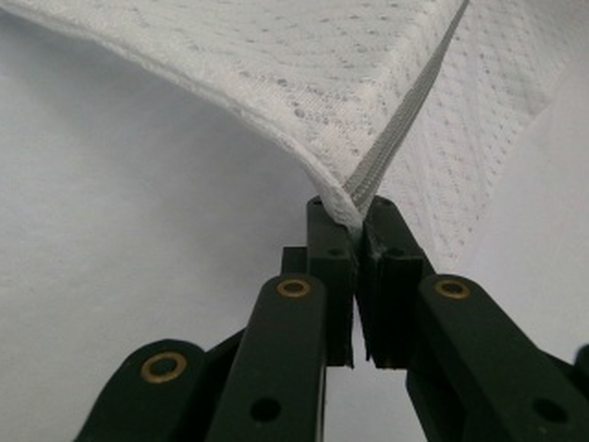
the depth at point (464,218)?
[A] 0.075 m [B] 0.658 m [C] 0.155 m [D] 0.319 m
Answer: C
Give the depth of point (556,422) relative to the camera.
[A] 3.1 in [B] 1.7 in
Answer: B
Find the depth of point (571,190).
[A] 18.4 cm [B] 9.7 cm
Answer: A
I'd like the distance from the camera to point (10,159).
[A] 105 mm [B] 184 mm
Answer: A
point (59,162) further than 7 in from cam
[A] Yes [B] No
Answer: B
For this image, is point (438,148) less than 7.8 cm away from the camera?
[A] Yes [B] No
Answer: B
